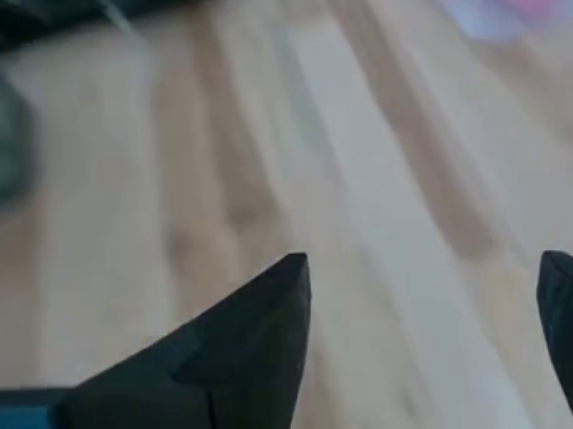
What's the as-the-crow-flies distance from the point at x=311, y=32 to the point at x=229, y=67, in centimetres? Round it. 8 centimetres
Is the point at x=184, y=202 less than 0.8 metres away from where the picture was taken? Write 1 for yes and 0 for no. 1
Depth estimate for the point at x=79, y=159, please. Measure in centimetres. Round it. 46 centimetres
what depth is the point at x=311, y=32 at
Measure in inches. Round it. 19 inches
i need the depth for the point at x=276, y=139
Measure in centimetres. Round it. 41 centimetres
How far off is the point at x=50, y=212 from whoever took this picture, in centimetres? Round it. 43 centimetres
